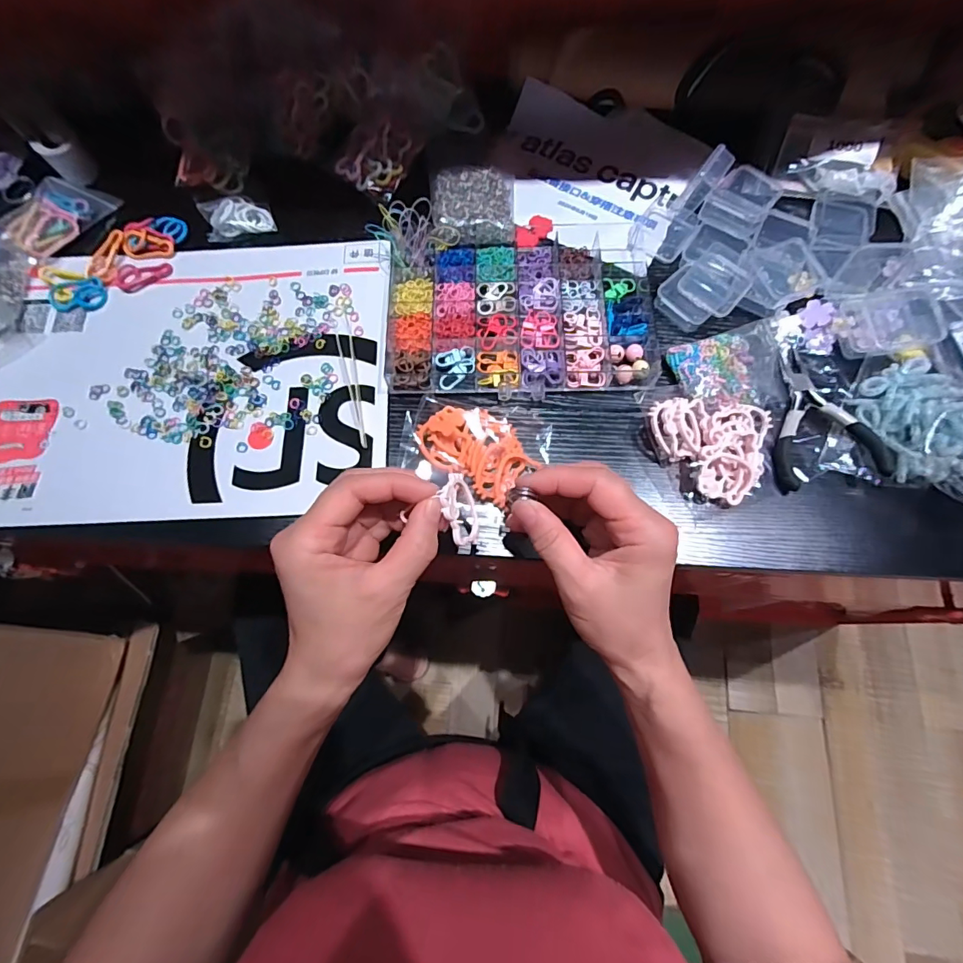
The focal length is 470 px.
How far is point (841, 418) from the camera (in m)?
0.337
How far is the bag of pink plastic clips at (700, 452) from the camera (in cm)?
33.8
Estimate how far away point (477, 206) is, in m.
0.407
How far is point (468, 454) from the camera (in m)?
0.333
